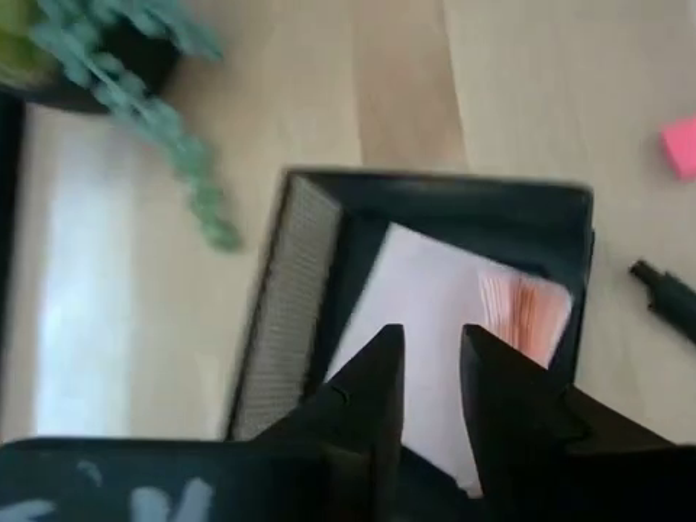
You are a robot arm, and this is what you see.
In this photo, does pixel (595, 60) lie less than 10 inches from the point the shot was taken from? Reply YES or NO. Answer: YES
Which of the two, pixel (179, 71) or pixel (215, 274), is further from the camera? Answer: pixel (179, 71)
Of pixel (171, 97) and pixel (695, 305), which one is farther from the camera? Answer: pixel (171, 97)
How far into the scene is pixel (621, 213), counting from the camera in inches? A rough figure will do. Answer: 6 inches
What depth would a depth sensor at the camera report for pixel (647, 237) in inches? A rough figure will do. Answer: 6 inches
